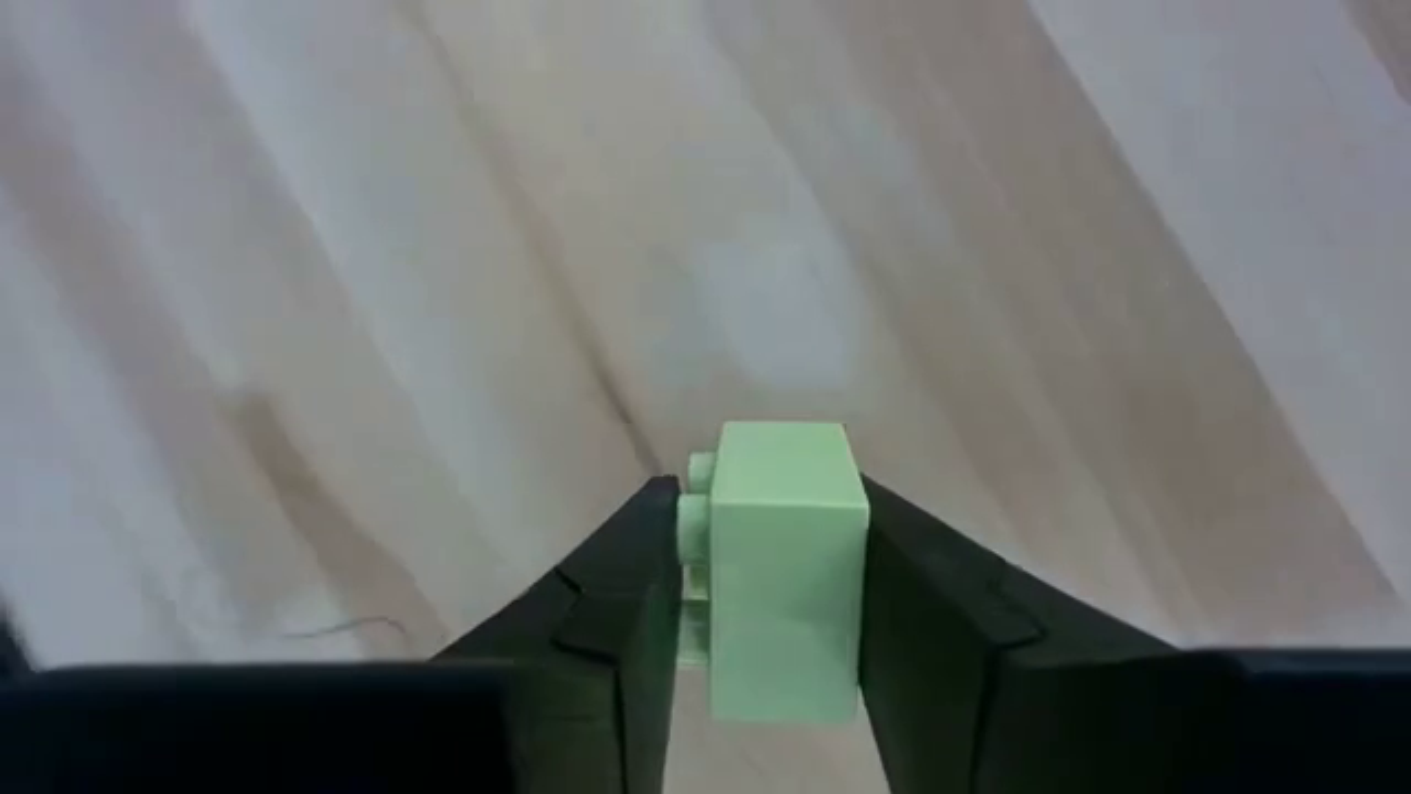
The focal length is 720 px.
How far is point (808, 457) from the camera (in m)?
0.101
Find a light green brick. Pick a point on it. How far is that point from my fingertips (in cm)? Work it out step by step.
Where the fingertips would meet: at (773, 516), depth ≈ 10.9 cm
Light green brick: at (785, 561), depth ≈ 8.8 cm
Forward = object depth - fingertip depth = 8.8 - 10.9 = -2.1 cm
Right of the fingertips ≈ 0.0 cm
Down from the fingertips ≈ 0.2 cm
Distance = √(forward² + right² + down²) = √((-2.1)² + 0.0² + 0.2²) = 2.1 cm
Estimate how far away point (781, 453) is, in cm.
10.2
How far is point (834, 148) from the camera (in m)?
0.126
